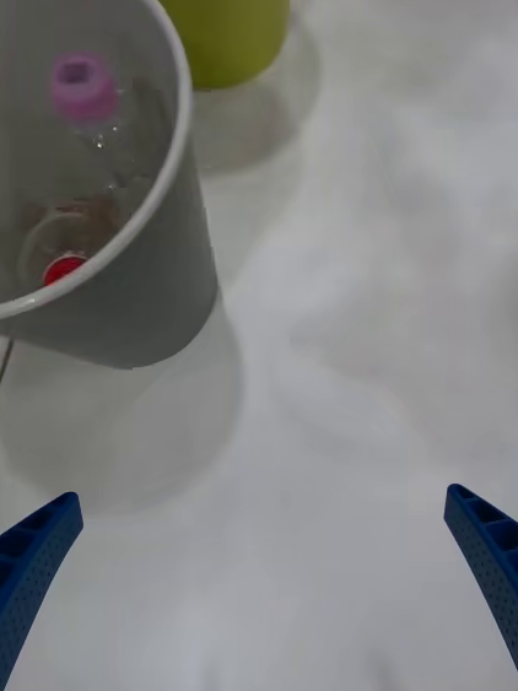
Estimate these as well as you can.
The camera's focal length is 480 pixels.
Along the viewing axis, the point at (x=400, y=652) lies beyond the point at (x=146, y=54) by 0.11 m.
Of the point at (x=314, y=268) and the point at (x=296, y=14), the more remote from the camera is the point at (x=296, y=14).
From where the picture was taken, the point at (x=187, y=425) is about 0.42 m away.
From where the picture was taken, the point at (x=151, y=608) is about 0.38 m away.
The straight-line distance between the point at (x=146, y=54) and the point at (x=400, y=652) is 0.44 m.
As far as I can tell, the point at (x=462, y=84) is 0.48 m from the camera.
